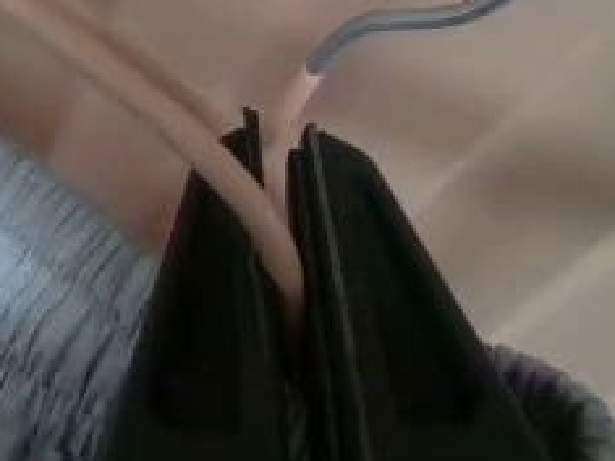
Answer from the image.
Question: Between point (x=603, y=255) and point (x=553, y=313), what's the distance (metres)? Use a full sentence.
Answer: Taking depth into account, point (x=603, y=255) and point (x=553, y=313) are 0.075 m apart.

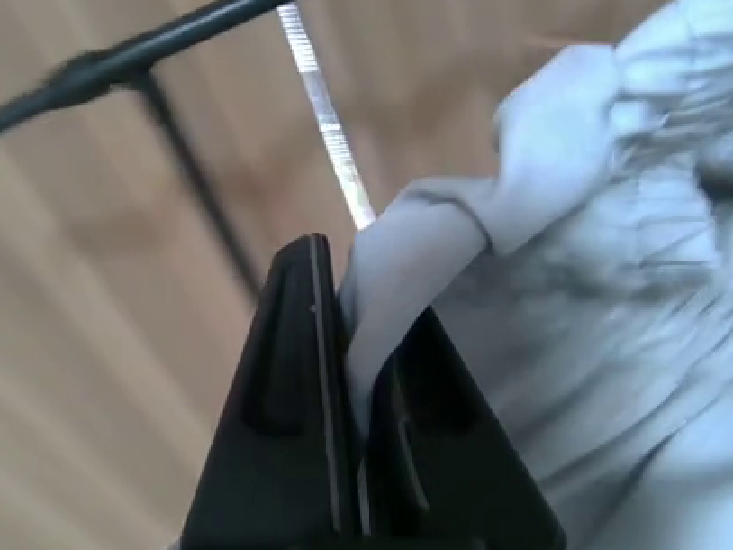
Question: Between point (x=346, y=58) and point (x=117, y=430), what's the distance (metres)? Use a full sentence.
Answer: Taking depth into account, point (x=346, y=58) and point (x=117, y=430) are 0.666 m apart.

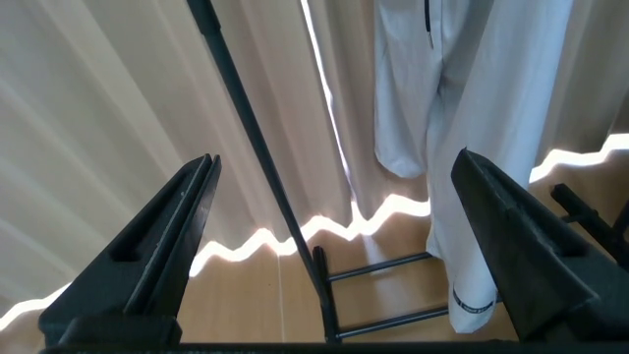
Question: Between point (x=323, y=156) and point (x=354, y=288), what's the distance (metres)? Use a full sentence.
Answer: Taking depth into account, point (x=323, y=156) and point (x=354, y=288) are 0.380 m apart.

